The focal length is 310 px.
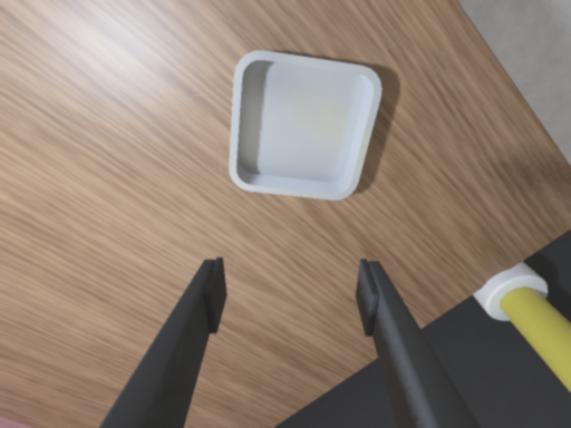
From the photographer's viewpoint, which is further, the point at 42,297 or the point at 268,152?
the point at 42,297

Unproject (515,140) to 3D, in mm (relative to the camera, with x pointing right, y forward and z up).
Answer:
(272, 370, 86)

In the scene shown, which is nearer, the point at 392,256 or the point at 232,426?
the point at 392,256

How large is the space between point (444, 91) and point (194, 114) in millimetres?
273

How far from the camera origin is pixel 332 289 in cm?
46.9

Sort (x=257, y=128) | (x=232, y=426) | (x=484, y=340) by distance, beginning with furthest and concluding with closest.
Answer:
(x=232, y=426) → (x=484, y=340) → (x=257, y=128)

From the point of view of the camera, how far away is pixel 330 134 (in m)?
0.355

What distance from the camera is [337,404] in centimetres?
71.7

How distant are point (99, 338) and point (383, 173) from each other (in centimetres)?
49.8

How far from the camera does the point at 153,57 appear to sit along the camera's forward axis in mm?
314

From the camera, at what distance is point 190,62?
0.318m

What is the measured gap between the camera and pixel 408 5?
301mm

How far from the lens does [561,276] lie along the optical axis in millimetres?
525

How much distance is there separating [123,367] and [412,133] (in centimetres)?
57.9

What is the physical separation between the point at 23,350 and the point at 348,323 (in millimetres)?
526

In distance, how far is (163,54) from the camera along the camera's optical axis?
0.313 metres

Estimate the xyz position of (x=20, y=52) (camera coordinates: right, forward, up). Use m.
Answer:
(-0.260, 0.308, 0.158)
